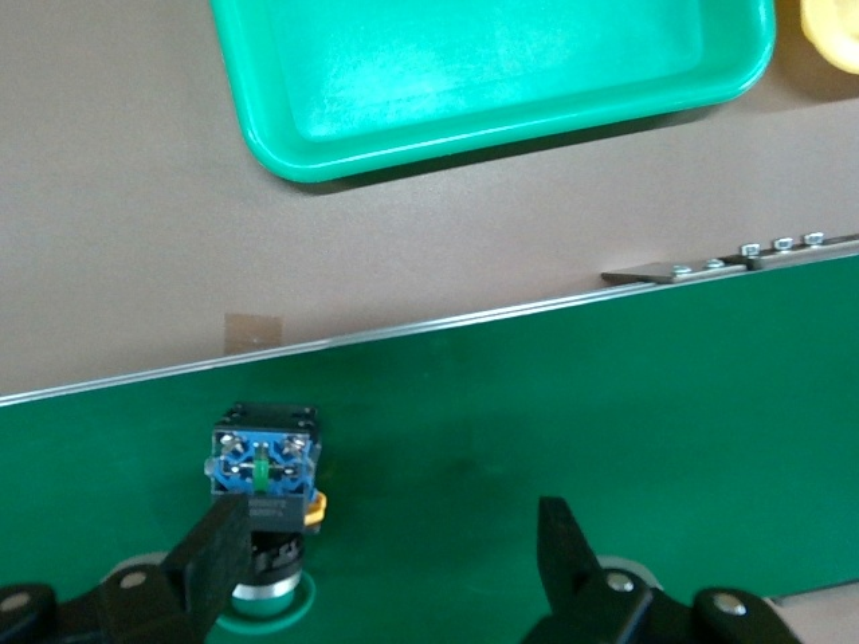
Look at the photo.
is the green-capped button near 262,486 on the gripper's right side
nope
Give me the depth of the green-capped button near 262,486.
The z-distance from the camera to the green-capped button near 262,486 is 16.7 centimetres.
